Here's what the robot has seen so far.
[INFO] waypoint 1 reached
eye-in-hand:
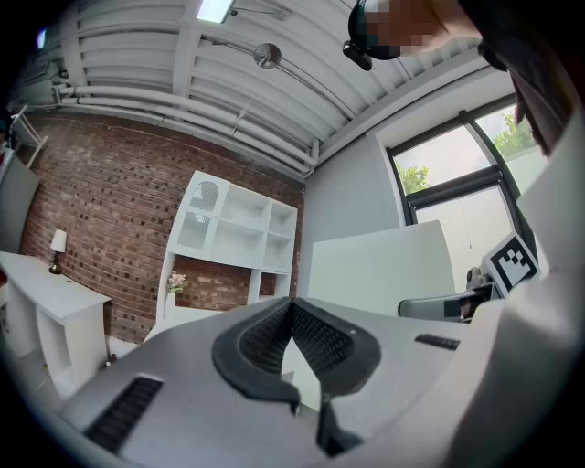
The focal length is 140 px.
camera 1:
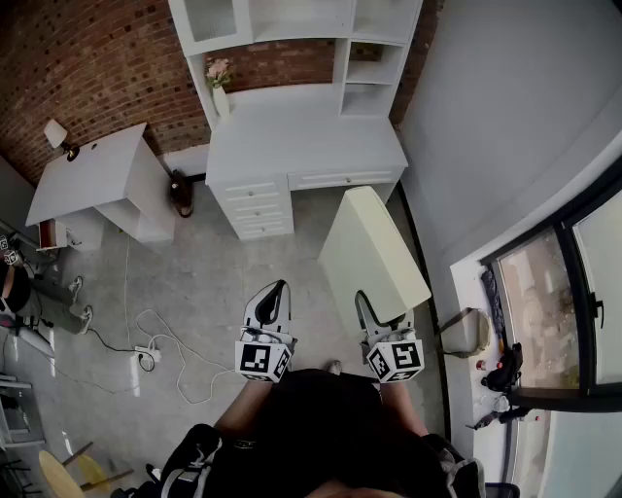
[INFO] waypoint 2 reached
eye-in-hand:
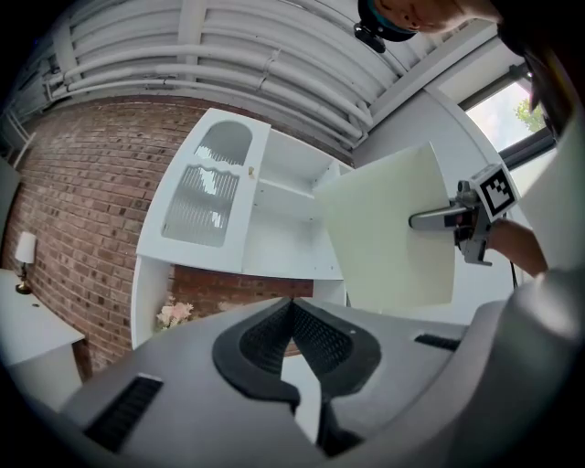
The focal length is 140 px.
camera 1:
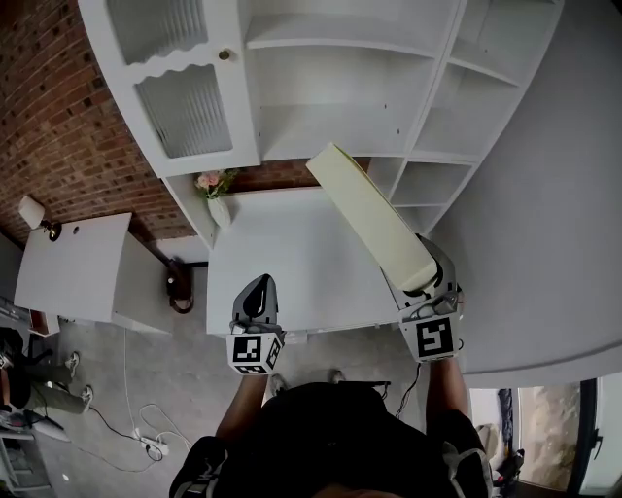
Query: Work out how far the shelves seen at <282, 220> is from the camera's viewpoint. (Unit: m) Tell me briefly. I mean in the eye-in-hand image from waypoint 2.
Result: The depth is 0.74 m.
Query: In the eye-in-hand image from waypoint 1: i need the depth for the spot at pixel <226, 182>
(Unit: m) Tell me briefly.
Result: Depth: 1.04 m.
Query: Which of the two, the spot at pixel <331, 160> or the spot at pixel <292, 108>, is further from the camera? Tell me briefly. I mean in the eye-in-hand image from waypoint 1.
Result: The spot at pixel <331, 160> lies farther out.
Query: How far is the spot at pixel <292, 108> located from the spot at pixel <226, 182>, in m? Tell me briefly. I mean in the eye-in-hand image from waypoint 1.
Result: Best guess: 1.18 m.
